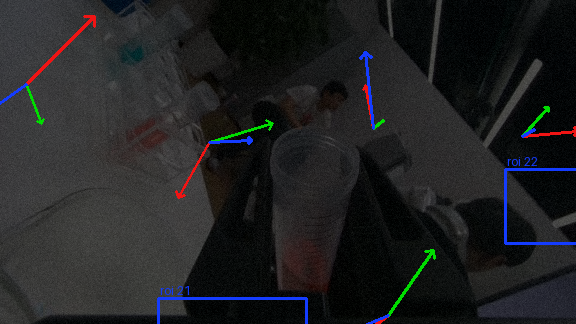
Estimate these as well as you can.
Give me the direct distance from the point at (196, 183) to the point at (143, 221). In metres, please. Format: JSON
{"answer_m": 0.140}
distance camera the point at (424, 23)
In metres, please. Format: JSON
{"answer_m": 4.092}
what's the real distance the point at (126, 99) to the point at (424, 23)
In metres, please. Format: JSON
{"answer_m": 4.719}
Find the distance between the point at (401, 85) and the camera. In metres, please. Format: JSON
{"answer_m": 3.274}
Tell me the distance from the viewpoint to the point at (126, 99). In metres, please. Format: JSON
{"answer_m": 0.356}
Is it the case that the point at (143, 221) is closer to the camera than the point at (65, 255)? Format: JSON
{"answer": false}
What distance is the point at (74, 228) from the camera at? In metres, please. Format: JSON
{"answer_m": 0.229}
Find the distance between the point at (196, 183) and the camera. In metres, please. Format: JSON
{"answer_m": 0.435}
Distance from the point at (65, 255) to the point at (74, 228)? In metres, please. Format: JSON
{"answer_m": 0.024}
